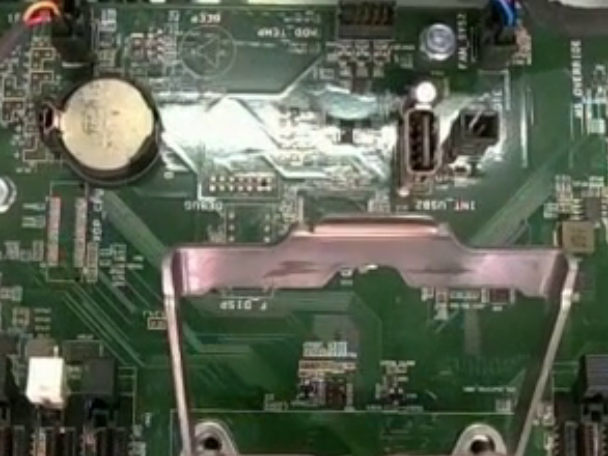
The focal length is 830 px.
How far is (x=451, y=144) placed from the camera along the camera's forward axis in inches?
7.05

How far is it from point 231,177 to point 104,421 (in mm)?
58

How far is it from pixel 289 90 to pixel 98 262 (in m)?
0.055

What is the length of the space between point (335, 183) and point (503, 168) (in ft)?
0.120

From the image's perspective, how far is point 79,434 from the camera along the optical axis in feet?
0.529

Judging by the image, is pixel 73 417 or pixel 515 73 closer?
pixel 73 417

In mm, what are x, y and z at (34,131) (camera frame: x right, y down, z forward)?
(-58, -21, 179)

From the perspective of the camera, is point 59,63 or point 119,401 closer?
point 119,401

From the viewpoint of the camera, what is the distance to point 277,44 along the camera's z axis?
18.5cm

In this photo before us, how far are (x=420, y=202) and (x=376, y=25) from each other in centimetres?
3.9

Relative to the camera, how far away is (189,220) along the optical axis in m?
0.176

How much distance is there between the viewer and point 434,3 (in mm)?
201

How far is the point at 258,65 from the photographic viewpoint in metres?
0.184

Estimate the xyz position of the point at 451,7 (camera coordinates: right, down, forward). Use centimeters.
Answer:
(3.3, -4.9, 18.7)

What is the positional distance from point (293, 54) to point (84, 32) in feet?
0.147

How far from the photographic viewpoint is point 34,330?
17.0 cm

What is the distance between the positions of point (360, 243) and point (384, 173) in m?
0.065

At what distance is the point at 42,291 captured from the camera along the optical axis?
0.172 m

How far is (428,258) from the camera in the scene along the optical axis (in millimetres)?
121

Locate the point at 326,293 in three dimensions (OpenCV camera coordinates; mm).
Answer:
(5, 14, 173)

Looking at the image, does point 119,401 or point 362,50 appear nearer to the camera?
point 119,401
